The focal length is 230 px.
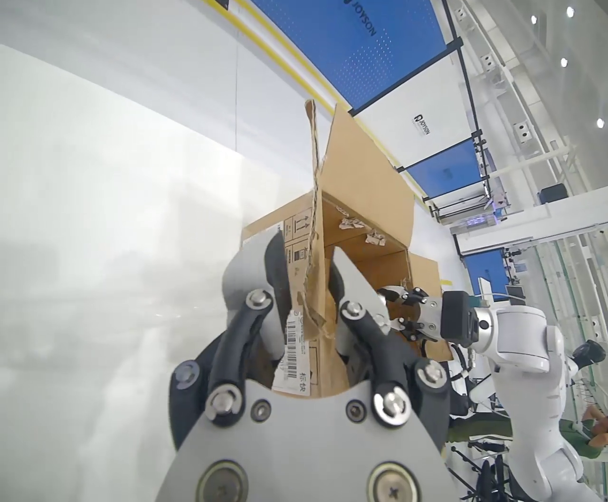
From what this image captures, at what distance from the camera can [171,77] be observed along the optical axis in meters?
1.023

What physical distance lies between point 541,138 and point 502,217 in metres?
1.832

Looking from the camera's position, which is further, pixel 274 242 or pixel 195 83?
pixel 195 83

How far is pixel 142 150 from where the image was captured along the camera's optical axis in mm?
280

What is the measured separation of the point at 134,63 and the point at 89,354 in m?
1.267

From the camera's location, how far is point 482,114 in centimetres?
465.9

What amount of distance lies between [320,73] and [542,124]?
18.175ft

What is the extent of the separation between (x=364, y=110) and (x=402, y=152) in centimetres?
99.0

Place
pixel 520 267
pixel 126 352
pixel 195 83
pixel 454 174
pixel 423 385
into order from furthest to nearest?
1. pixel 520 267
2. pixel 454 174
3. pixel 195 83
4. pixel 126 352
5. pixel 423 385

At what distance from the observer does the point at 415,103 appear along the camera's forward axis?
2.298 metres

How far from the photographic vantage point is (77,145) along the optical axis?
0.751 ft

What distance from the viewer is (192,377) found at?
0.227 ft

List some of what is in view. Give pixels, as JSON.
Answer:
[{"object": "barcode label", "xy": [297, 347]}]

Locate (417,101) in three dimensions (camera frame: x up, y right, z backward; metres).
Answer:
(1.554, 1.120, -2.266)

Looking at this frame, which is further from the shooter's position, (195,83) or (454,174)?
(454,174)

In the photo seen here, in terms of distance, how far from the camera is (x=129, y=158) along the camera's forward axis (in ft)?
0.878

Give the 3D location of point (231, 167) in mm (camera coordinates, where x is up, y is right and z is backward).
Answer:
(145, -132, -383)

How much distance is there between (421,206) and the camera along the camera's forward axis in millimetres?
4138
